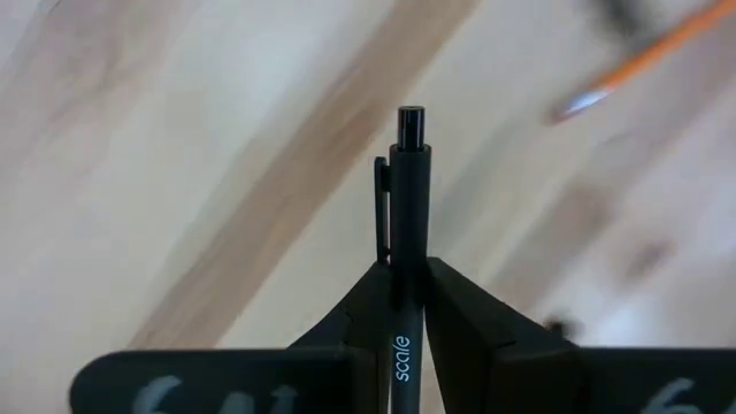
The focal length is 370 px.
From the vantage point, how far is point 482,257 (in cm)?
19.9

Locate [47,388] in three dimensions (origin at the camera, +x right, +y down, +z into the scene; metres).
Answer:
(-0.163, 0.089, 0.186)

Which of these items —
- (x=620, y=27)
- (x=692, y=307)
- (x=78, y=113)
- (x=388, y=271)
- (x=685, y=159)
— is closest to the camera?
(x=388, y=271)

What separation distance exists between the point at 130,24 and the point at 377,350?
16.3 centimetres

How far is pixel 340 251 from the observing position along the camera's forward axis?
0.187 metres

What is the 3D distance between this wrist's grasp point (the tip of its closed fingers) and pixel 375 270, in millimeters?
16

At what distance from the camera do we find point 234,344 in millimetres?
193

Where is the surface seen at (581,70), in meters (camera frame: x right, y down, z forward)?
(0.101, -0.068, 0.178)

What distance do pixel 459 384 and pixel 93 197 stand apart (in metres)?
0.172

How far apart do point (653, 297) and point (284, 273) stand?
217 millimetres

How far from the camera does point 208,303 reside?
0.607 ft

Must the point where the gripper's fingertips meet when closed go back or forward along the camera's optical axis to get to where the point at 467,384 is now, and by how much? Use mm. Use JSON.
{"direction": "back", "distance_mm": 39}

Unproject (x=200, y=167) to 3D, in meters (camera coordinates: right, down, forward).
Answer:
(-0.077, -0.020, 0.167)

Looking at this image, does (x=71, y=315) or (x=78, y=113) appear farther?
(x=71, y=315)

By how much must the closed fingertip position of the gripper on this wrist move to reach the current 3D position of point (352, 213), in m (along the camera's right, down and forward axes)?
(-0.019, -0.018, 0.073)

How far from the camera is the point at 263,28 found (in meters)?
0.155

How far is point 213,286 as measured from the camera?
183 millimetres

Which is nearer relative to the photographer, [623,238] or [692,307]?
[623,238]

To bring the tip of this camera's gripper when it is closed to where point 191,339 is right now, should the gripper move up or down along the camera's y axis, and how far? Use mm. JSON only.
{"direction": "down", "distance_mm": 47}

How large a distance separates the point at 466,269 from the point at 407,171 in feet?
0.410

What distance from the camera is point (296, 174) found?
6.83 inches

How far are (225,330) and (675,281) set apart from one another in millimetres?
259

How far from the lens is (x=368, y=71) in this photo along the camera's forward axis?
0.165m

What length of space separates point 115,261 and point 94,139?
0.056 metres

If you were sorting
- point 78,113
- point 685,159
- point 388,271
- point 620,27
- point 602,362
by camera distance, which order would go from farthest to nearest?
point 685,159 → point 620,27 → point 78,113 → point 388,271 → point 602,362

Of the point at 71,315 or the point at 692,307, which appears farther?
the point at 692,307

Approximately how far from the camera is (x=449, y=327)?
0.080 meters
